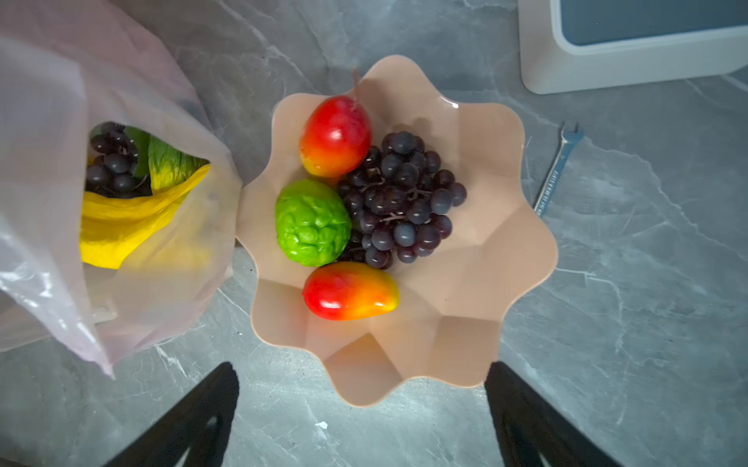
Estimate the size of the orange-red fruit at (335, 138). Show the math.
Physical span ≈ 6.1 cm
Edges: (317, 176), (355, 100)
Apparent span = √((355 - 317)² + (176 - 100)²) = 85 px
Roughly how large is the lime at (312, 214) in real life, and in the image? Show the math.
Physical span ≈ 6.5 cm
Edges: (311, 180), (315, 266)
Apparent span = √((315 - 311)² + (266 - 180)²) = 86 px
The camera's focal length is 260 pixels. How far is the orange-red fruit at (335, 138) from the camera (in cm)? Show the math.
Distance = focal length × physical span / apparent span = 260 × 6.1 / 85 = 18.7 cm
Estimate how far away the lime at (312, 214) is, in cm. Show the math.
Distance = focal length × physical span / apparent span = 260 × 6.5 / 86 = 19.7 cm
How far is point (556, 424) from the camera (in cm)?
6.5
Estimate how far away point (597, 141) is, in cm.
23.9
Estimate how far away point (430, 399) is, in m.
0.262
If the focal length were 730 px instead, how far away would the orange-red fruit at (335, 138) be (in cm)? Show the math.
Distance = focal length × physical span / apparent span = 730 × 6.1 / 85 = 52.4 cm
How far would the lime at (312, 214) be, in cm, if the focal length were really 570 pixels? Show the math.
Distance = focal length × physical span / apparent span = 570 × 6.5 / 86 = 43.1 cm
